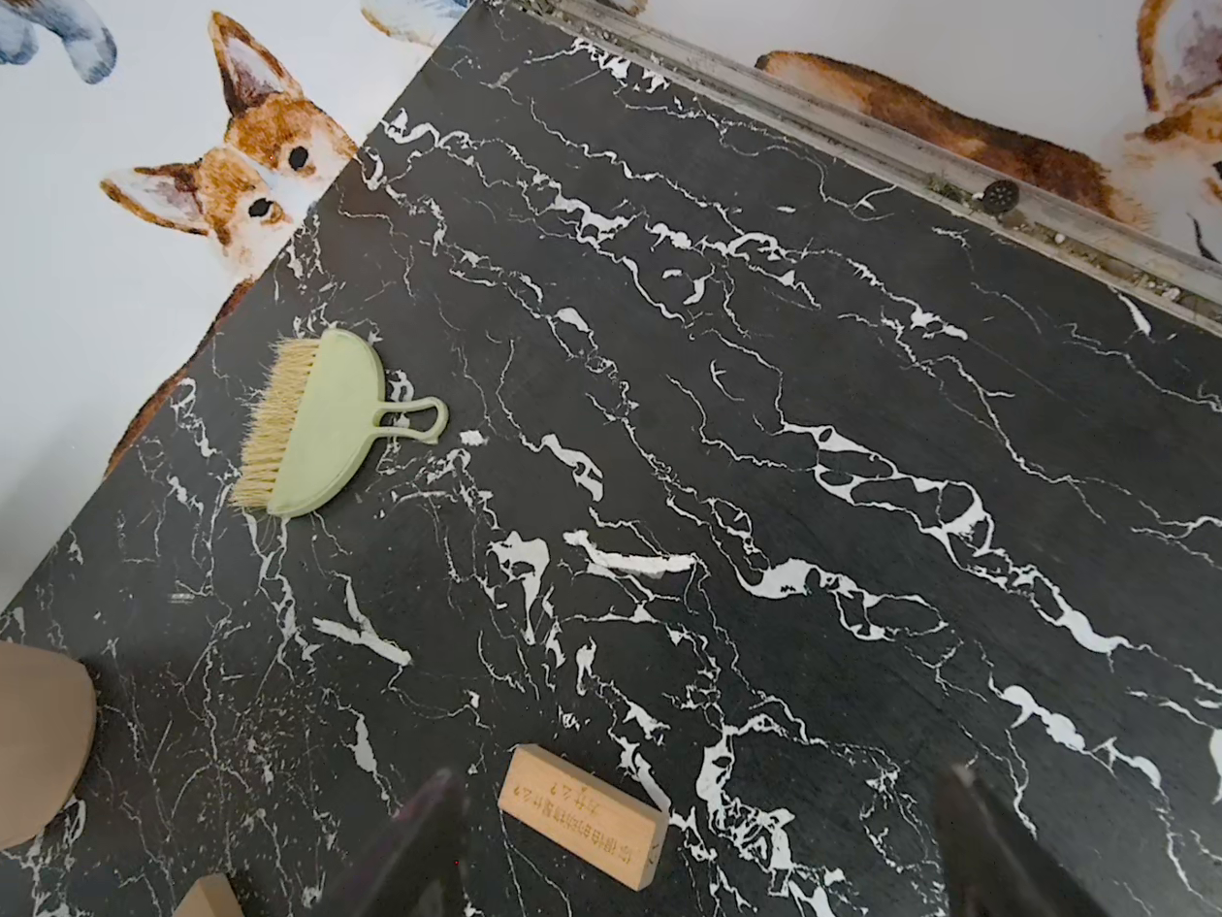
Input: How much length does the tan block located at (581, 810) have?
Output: It measures roughly 7.7 centimeters.
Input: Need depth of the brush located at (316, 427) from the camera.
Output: Maybe 41.8 centimeters.
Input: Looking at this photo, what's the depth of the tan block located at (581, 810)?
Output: 27.6 centimeters or so.
